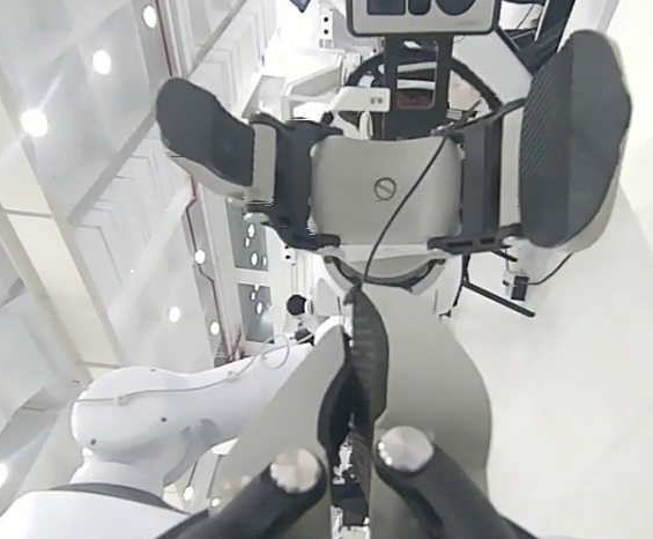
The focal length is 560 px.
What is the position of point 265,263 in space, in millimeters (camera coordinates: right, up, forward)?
(-617, 20, 6061)

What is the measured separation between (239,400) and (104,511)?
0.201 metres

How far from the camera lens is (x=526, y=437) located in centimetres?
236.1

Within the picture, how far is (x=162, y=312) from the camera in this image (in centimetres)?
612.1

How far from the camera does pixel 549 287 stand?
2364mm

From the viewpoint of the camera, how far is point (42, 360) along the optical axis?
4923 millimetres

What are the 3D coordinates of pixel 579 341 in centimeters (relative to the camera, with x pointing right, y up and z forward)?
(102.2, -29.6, 197.9)

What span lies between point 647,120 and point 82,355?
5930mm

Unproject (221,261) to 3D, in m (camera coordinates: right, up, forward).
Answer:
(-1.137, 0.033, 6.188)

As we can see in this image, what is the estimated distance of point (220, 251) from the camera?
614.8 cm

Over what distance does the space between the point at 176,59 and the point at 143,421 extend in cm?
605.4

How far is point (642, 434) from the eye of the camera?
145.9 cm

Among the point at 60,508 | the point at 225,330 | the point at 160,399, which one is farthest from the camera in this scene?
the point at 225,330

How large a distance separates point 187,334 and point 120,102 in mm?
2649

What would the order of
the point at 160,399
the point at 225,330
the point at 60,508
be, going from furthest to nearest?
the point at 225,330
the point at 160,399
the point at 60,508

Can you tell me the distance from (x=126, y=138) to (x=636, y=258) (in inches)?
202.27

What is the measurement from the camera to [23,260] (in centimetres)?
471.6

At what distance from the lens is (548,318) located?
91.95 inches

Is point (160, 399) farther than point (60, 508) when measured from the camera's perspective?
Yes

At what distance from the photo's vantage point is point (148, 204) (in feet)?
18.573

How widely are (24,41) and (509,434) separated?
4571 millimetres
